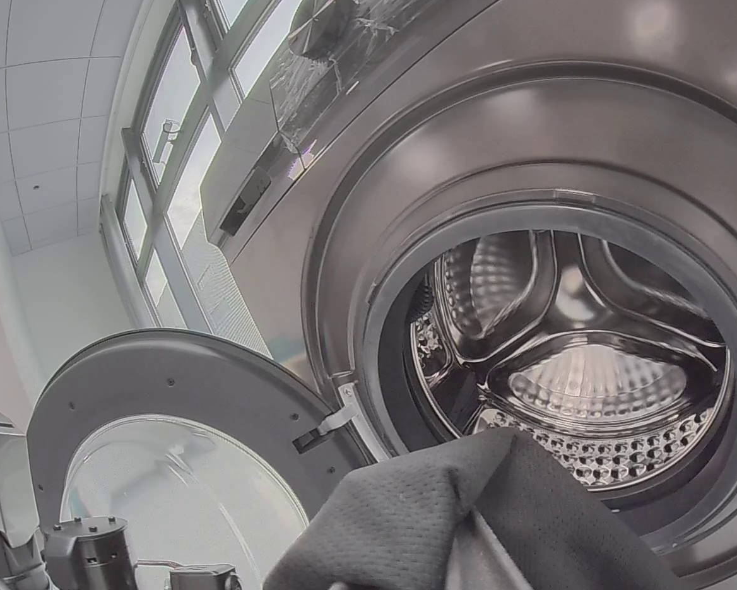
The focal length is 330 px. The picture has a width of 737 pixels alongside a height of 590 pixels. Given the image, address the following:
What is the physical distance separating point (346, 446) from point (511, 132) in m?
0.315

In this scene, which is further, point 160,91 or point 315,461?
point 160,91

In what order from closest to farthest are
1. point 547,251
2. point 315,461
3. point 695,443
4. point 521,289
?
point 695,443 → point 315,461 → point 547,251 → point 521,289

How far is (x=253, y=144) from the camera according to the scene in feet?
0.964

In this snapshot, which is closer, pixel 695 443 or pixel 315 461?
pixel 695 443

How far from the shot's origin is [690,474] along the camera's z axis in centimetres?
16.5

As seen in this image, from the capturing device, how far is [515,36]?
0.452 ft

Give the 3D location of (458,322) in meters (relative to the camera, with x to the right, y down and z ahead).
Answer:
(0.165, 0.051, 0.586)

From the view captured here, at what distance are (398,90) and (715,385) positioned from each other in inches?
21.42

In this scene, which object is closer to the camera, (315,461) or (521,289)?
(315,461)

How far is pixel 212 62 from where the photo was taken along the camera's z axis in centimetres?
151.2

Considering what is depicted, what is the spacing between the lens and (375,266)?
0.263 metres

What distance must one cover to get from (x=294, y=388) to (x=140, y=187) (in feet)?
9.835

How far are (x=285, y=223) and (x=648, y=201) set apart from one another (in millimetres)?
285

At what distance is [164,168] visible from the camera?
2.253 m

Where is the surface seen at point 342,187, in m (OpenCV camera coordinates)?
(-0.021, -0.084, 0.252)

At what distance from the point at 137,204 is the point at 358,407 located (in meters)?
3.209

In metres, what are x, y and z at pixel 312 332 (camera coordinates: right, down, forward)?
(-0.059, 0.039, 0.345)

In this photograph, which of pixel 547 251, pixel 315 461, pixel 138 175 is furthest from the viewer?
pixel 138 175

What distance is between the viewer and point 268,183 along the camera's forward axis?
303 millimetres

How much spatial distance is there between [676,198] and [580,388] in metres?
0.427

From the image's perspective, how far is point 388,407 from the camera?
0.310 m

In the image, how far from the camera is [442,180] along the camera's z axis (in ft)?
0.667
